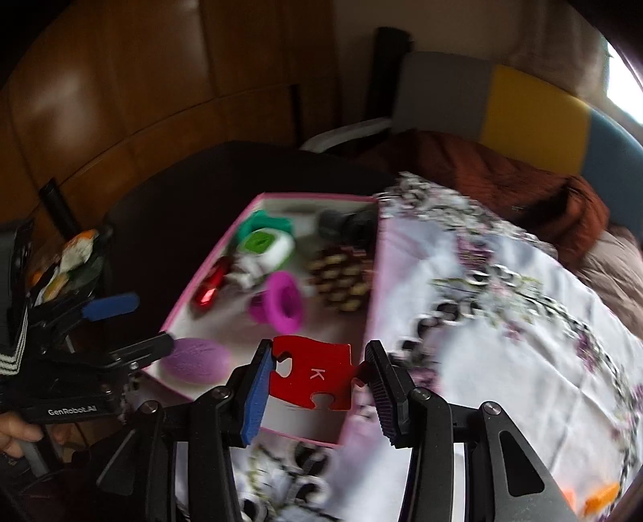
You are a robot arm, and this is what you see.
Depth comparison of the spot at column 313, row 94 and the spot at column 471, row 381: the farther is the spot at column 313, row 94.
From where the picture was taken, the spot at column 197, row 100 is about 67.3 cm away.
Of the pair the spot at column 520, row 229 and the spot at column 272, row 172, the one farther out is the spot at column 272, row 172.
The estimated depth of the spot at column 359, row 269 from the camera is 20.6 cm.
